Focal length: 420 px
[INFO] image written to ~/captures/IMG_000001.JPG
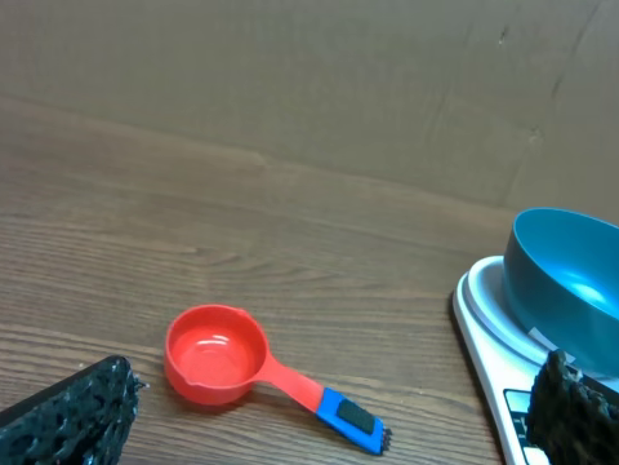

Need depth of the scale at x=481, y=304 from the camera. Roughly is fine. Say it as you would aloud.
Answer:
thirty-four centimetres
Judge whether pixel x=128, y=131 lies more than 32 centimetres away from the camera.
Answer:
yes
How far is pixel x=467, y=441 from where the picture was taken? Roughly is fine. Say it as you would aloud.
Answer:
twenty-seven centimetres
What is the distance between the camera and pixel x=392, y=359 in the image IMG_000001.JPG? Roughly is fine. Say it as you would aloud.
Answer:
thirty-two centimetres
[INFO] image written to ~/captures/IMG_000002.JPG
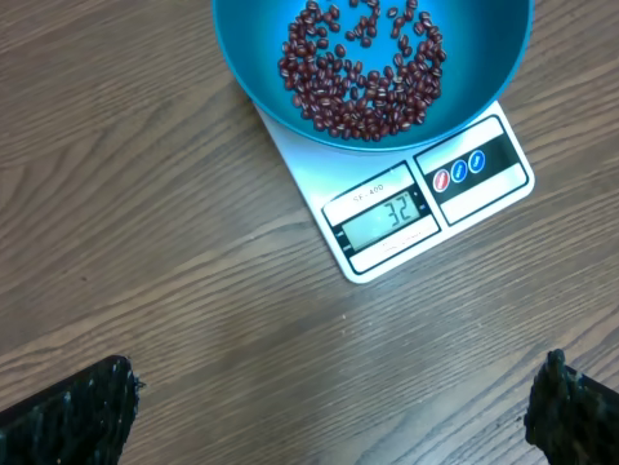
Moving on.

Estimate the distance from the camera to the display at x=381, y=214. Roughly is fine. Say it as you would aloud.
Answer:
twenty-nine centimetres
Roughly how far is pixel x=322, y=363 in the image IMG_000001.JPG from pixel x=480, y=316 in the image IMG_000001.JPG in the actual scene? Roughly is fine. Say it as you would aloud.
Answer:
fourteen centimetres
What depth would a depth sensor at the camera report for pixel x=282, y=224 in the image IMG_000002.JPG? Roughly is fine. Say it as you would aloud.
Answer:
thirty-one centimetres
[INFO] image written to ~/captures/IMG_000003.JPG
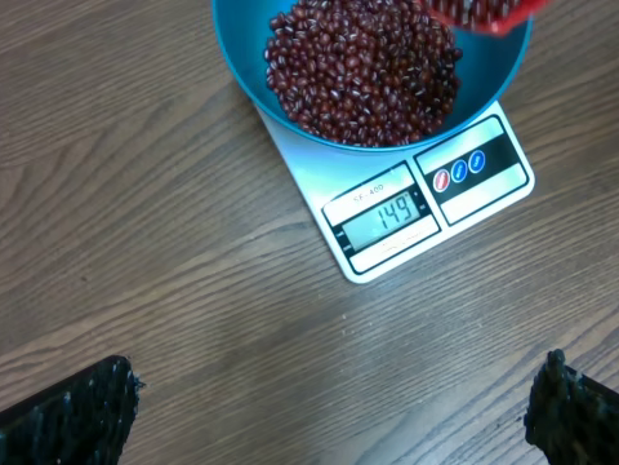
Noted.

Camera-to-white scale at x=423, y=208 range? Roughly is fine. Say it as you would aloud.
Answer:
twenty-nine centimetres
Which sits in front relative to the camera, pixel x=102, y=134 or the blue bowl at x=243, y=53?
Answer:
the blue bowl at x=243, y=53
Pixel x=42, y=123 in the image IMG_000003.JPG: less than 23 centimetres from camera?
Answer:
no
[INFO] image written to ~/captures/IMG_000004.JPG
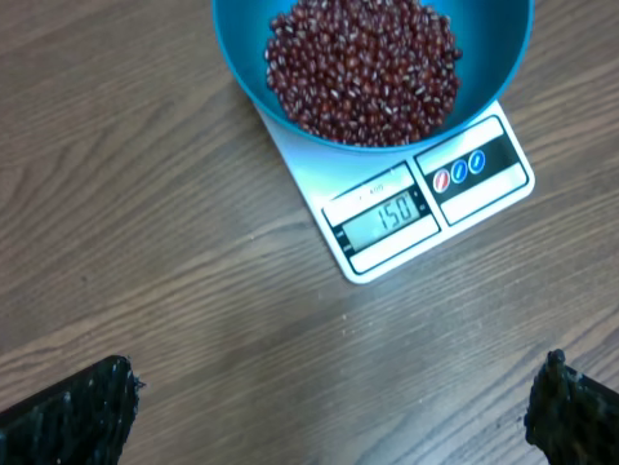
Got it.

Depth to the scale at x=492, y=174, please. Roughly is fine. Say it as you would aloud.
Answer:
twenty-nine centimetres
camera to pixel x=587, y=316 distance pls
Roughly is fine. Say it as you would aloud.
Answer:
twenty-nine centimetres
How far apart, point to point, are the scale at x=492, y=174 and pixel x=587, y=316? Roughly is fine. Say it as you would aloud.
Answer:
twelve centimetres
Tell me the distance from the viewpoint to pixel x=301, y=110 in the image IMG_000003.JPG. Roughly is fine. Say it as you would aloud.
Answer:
twenty-six centimetres
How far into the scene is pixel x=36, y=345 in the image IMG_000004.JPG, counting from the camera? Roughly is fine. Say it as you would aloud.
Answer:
thirty-one centimetres
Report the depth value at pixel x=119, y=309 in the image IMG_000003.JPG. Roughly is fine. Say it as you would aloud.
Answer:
thirty-one centimetres
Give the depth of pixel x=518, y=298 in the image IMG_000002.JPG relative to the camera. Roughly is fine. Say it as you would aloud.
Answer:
twenty-nine centimetres
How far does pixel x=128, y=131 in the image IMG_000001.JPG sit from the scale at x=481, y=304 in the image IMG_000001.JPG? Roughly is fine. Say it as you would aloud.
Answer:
forty-nine centimetres
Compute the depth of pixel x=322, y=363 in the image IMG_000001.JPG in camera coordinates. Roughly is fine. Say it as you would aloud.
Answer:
thirty-one centimetres
